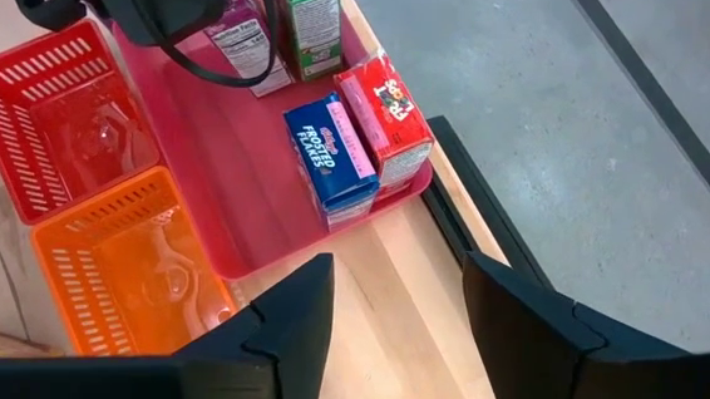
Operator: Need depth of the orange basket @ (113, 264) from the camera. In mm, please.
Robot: 366 mm
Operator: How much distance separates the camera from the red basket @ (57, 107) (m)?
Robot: 0.400 m
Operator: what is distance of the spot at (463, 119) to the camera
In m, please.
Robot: 1.260 m
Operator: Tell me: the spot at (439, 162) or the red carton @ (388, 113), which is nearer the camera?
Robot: The red carton @ (388, 113)
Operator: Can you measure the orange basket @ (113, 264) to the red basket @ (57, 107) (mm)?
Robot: 166 mm
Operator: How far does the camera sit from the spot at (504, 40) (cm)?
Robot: 133.7 cm
